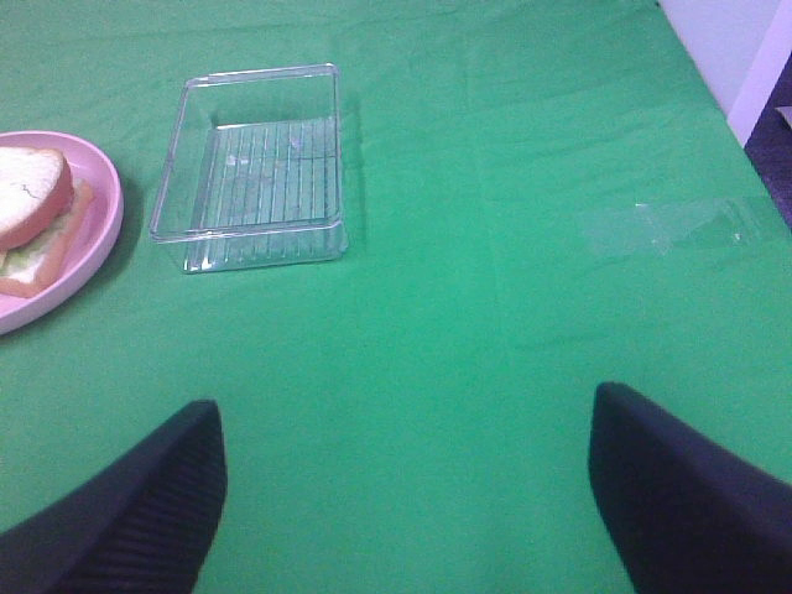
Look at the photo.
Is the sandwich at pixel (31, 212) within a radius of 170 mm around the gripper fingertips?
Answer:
nope
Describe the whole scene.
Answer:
A table is covered with a green cloth, with a clear, empty plastic container standing towards the back. To its left, a pink plate holding a sandwich is partly cut off by the edge of the photo. Two dark gripper fingers reach in from the bottom corners, and a strip of clear tape lies on the cloth at the right.
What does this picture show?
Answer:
It shows a tabletop seen from above a gripper, with a clear container and a sandwich on a plate.
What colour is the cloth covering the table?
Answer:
Green
